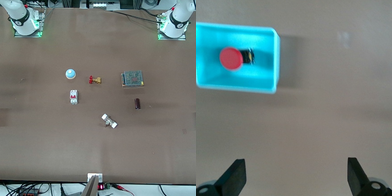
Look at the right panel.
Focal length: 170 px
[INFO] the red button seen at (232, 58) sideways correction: 12 centimeters to the left.
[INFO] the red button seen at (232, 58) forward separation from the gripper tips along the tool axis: 13 centimeters.
